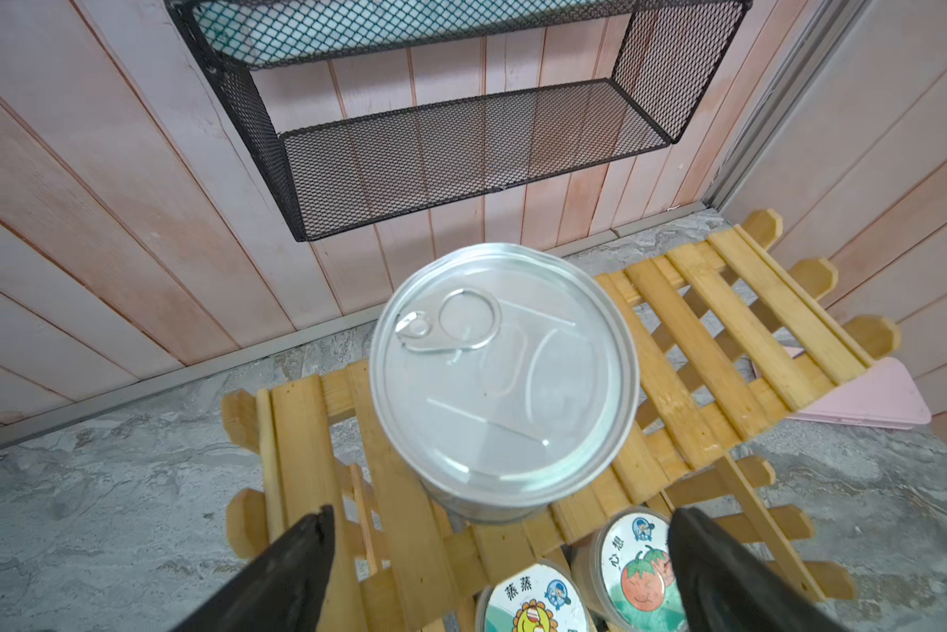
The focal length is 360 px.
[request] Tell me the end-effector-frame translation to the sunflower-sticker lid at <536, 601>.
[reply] right by 1.0 inches, then down by 8.1 inches, then forward by 3.3 inches
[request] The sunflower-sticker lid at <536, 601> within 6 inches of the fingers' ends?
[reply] no
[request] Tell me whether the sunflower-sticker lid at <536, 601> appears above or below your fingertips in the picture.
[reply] below
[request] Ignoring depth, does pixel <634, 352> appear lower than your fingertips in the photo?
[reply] no
